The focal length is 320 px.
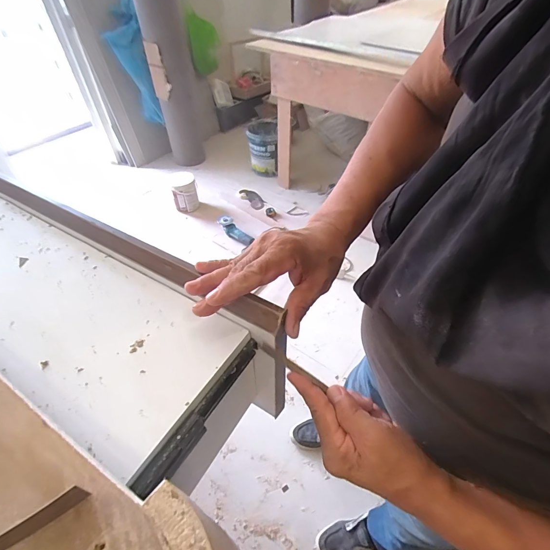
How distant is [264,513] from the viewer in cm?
98.3

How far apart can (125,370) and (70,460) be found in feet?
0.287

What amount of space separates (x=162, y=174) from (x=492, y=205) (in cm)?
259.6

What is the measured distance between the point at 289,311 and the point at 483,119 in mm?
199

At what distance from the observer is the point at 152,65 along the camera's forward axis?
2230mm

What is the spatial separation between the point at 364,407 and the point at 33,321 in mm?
351

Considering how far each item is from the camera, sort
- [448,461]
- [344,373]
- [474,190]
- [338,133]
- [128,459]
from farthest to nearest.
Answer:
[338,133] → [344,373] → [448,461] → [128,459] → [474,190]

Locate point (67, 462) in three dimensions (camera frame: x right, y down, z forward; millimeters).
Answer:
(-137, 124, 208)

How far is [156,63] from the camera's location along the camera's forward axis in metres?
2.205

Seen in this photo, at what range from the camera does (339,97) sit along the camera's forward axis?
1.699 meters

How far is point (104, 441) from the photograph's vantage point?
0.246 metres

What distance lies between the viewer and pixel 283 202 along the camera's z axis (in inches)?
85.73

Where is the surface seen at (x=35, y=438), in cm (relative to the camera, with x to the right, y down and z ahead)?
(-16.6, 11.4, 21.9)

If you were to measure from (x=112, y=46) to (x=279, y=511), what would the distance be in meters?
2.804

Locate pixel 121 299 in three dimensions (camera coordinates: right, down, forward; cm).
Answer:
(-16.8, 2.8, 34.9)

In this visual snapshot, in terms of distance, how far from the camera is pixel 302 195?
7.412ft

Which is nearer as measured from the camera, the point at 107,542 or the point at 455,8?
the point at 107,542

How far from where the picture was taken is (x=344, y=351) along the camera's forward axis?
1360 mm

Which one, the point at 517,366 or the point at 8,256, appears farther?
the point at 8,256

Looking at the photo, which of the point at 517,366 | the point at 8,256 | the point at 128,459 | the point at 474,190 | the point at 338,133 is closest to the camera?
the point at 517,366

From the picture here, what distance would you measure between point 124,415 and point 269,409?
22.5cm

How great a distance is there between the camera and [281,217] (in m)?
2.048

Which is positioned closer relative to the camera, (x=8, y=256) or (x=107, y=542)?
(x=107, y=542)
